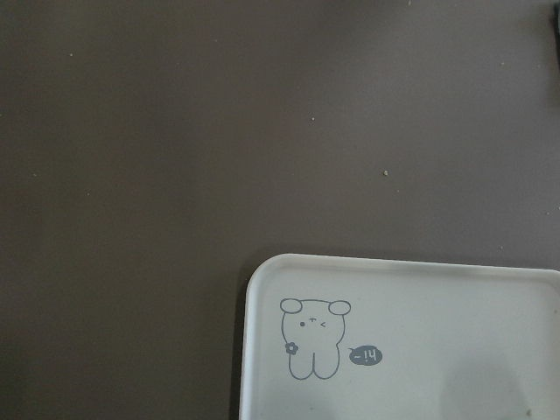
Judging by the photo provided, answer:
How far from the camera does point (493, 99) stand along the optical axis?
0.395 meters

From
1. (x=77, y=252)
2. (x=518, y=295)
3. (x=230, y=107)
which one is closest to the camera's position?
(x=77, y=252)

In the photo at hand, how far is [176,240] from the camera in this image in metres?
0.324

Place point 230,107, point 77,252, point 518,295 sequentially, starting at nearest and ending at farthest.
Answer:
point 77,252
point 230,107
point 518,295

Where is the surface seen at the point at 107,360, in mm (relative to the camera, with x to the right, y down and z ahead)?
(-129, 111, 304)

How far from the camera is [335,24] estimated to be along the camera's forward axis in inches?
14.72

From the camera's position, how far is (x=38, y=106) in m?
0.318

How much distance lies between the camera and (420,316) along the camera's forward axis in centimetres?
35.0

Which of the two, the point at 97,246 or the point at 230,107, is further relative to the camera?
the point at 230,107

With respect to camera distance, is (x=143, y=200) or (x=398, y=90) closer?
(x=143, y=200)

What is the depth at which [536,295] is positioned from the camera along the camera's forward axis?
373 mm

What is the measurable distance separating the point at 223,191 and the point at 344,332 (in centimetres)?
15.3

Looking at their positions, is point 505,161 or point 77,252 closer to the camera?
point 77,252

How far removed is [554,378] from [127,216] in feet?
1.310

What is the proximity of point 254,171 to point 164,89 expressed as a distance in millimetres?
100

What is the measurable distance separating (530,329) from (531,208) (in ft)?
0.367

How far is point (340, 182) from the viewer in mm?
355

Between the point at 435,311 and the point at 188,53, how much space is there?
12.06 inches

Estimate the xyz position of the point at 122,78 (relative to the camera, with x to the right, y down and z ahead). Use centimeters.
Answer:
(-12.9, -11.0, 33.3)

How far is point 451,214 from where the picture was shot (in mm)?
370

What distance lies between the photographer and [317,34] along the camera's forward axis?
0.370 m

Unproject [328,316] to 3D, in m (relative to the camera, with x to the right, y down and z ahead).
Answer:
(0.040, 0.086, 0.336)

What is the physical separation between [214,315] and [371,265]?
0.448 feet
